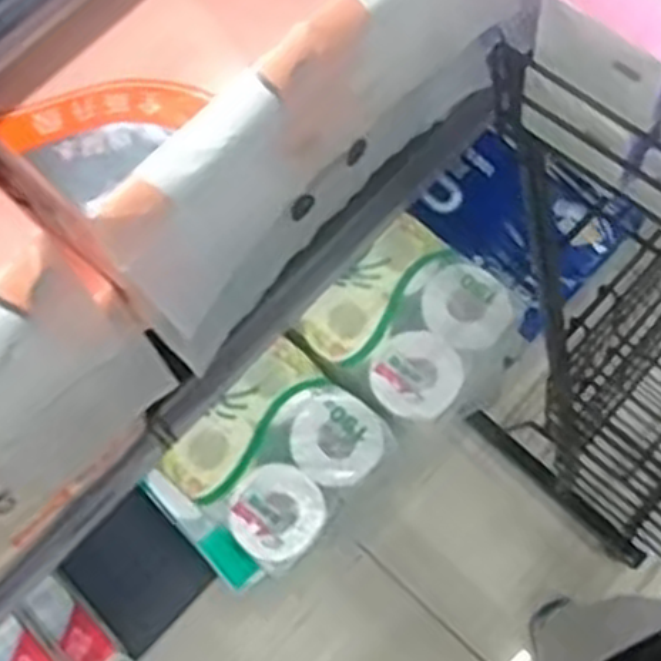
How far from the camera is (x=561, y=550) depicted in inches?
59.42

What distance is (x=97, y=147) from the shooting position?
1.527 ft

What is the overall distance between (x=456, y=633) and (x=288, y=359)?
552 millimetres

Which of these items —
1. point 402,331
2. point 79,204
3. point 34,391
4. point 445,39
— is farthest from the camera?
point 402,331

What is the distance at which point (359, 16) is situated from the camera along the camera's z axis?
19.99 inches

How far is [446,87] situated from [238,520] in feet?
1.914

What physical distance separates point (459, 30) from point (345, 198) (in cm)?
12.8

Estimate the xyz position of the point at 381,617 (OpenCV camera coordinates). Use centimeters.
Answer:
(6.8, 39.3, 149.6)

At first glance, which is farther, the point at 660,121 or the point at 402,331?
the point at 402,331

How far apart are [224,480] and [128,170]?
2.251ft

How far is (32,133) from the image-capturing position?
0.467 metres

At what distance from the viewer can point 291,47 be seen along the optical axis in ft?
1.603

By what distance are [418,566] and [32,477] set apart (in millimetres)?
993

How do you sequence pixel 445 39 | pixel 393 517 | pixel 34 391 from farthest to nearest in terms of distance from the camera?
pixel 393 517 → pixel 445 39 → pixel 34 391

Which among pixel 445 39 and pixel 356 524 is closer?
pixel 445 39

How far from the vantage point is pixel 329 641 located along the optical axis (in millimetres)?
1480

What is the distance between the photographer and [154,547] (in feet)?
4.383

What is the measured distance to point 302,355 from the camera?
1162 mm

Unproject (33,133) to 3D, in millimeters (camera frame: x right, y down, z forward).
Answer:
(-137, -91, 466)

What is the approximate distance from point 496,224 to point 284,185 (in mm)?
791

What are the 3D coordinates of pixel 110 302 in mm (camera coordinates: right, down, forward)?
(-116, -15, 545)

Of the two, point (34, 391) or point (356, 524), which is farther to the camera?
point (356, 524)

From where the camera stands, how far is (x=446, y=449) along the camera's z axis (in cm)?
154.6
